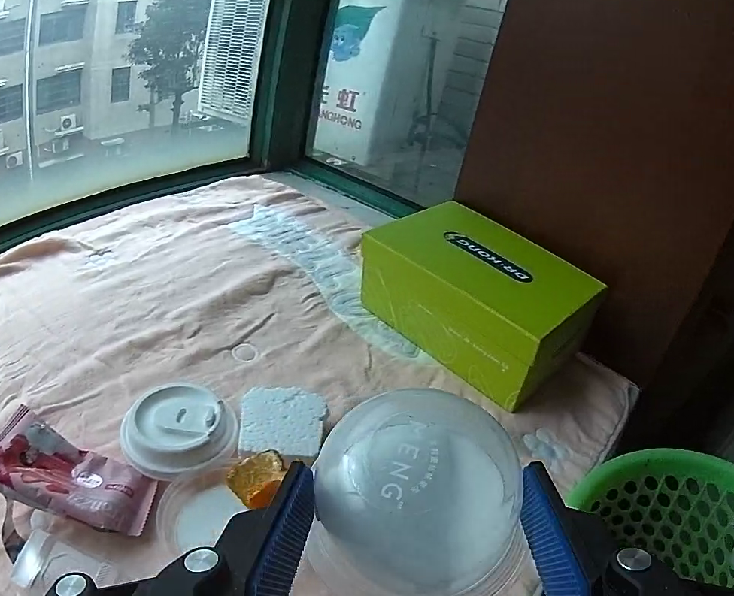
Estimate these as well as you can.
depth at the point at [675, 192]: 36.2 cm
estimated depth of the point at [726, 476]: 29.3 cm
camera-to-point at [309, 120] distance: 86.5 cm
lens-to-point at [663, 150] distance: 35.8 cm
